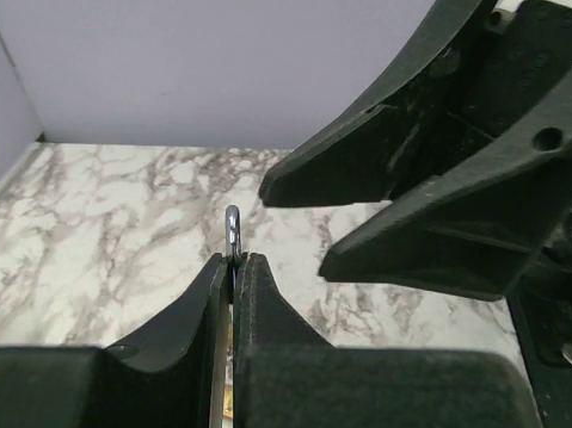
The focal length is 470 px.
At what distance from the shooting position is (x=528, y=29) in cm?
18.0

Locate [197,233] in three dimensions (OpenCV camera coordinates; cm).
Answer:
(-12.0, 2.6, 62.7)

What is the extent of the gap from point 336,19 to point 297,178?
21.84 inches

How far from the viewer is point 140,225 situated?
25.25 inches

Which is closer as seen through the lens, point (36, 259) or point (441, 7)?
point (441, 7)

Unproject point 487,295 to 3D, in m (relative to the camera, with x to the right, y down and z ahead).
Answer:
(0.073, 0.030, 0.175)

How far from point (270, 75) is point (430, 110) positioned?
56.9 cm

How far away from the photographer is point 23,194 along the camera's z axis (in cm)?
70.2

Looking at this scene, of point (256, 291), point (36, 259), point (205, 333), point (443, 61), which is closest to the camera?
point (205, 333)

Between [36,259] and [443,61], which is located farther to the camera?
[36,259]

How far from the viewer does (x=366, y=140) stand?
0.610ft

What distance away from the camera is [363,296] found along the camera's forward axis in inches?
21.34

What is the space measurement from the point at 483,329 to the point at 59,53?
2.420 feet

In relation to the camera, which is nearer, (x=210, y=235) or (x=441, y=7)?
(x=441, y=7)

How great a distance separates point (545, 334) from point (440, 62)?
1.344ft

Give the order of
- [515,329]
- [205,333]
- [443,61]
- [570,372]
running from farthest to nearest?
[515,329]
[570,372]
[443,61]
[205,333]

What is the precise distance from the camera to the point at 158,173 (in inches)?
28.64

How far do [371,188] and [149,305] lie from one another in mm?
404

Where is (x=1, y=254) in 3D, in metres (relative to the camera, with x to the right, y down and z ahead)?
(-0.385, 0.055, 0.609)

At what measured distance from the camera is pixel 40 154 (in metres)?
0.783

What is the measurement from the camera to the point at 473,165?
15.0 cm

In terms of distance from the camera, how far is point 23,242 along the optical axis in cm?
62.5
